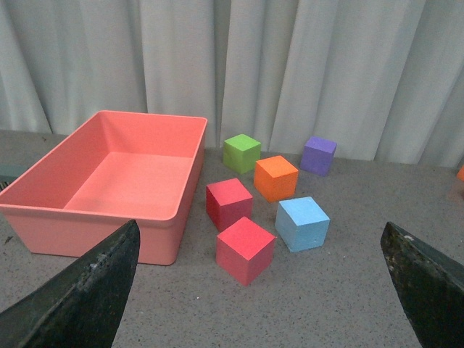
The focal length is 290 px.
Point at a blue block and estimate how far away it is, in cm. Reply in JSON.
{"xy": [301, 222], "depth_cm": 43.0}
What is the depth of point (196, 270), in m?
0.42
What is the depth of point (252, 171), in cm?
65.0
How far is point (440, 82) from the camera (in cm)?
61.1
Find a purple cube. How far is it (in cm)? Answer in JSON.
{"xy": [320, 150], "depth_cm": 62.4}
